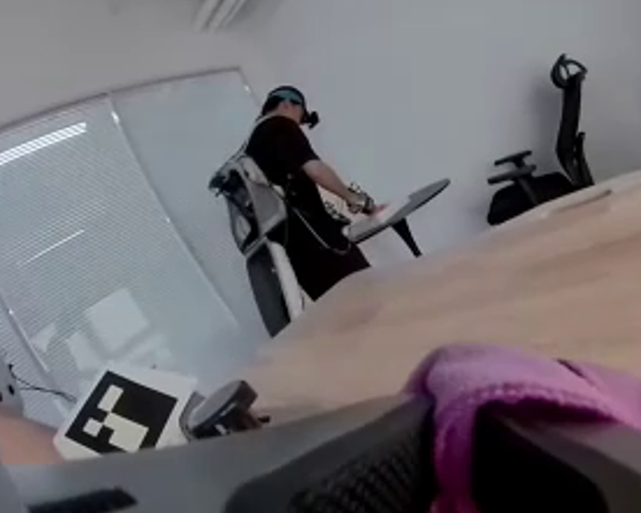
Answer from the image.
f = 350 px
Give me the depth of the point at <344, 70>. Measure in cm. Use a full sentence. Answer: The point at <344, 70> sits 240.0 centimeters from the camera.
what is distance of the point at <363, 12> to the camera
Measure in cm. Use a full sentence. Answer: The estimated depth of the point at <363, 12> from the camera is 209.7 centimeters.
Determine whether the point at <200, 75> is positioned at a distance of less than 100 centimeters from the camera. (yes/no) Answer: no
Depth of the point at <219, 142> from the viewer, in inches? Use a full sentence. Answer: Relative to the camera, the point at <219, 142> sits at a depth of 102.2 inches.
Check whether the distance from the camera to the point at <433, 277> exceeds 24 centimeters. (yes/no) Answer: yes
